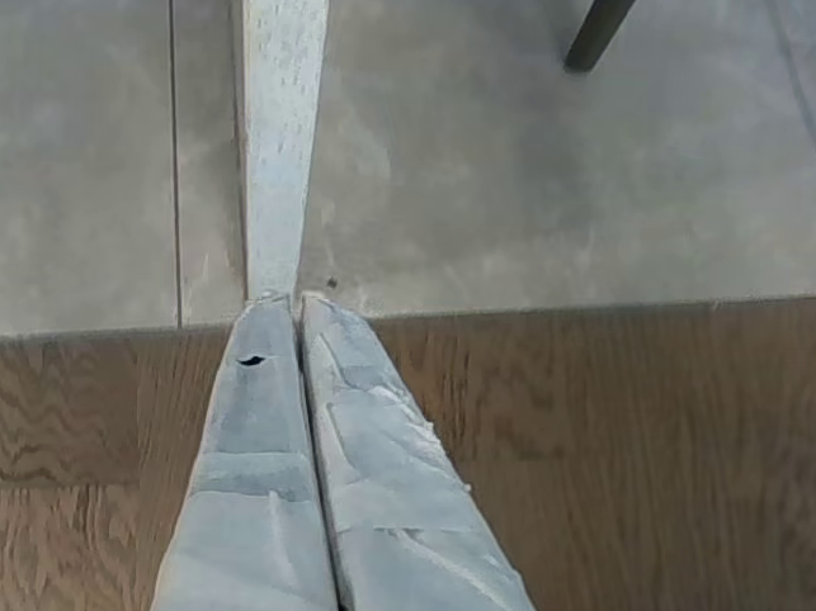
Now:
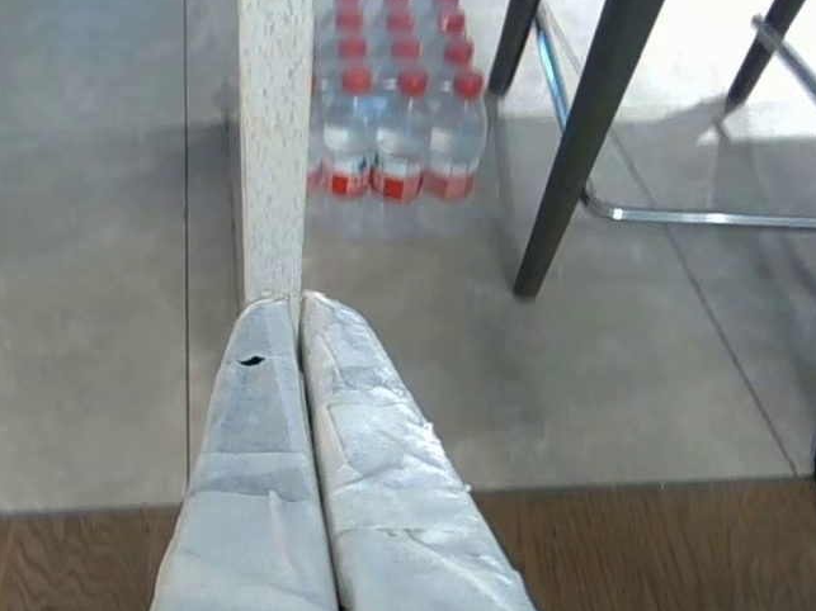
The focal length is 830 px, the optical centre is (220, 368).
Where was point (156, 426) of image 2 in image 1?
[141, 236]
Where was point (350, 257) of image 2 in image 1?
[371, 14]
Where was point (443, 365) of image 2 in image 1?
[475, 159]
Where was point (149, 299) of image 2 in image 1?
[127, 74]
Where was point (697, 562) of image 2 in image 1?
[742, 393]
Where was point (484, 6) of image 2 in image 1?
out of view
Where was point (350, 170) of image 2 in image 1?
out of view
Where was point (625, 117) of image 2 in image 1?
out of view
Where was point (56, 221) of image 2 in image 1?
out of view
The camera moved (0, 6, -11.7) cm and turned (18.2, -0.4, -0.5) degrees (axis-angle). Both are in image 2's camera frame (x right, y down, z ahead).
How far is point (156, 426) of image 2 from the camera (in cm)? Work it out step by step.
In image 1: (141, 236)
Lens distortion: small
With the camera's turn undone = (141, 236) rotated by (-18.2, 0.4, 0.5) degrees = (147, 501)
Shift in y = 501 - 426 = 75 px
Pixels from centre = 501 - 368 = 133 px
Depth = (focal length * move down - pixels from centre * move ahead) / shift = (830 * 6 - 133 * (-11.7)) / 75 = (4980 - (-1556.1)) / 75 = 6536.1 / 75 = 87.1 cm
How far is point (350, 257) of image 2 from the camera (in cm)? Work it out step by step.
In image 1: (371, 14)
Lens distortion: small
With the camera's turn undone = (371, 14) rotated by (-18.2, 0.4, 0.5) degrees = (367, 298)
Shift in y = 298 - 257 = 41 px
Pixels from centre = 298 - 368 = -70 px
Depth = (focal length * move down - pixels from centre * move ahead) / shift = (830 * 6 - (-70) * (-11.7)) / 41 = (4980 - 819) / 41 = 4161 / 41 = 101.5 cm
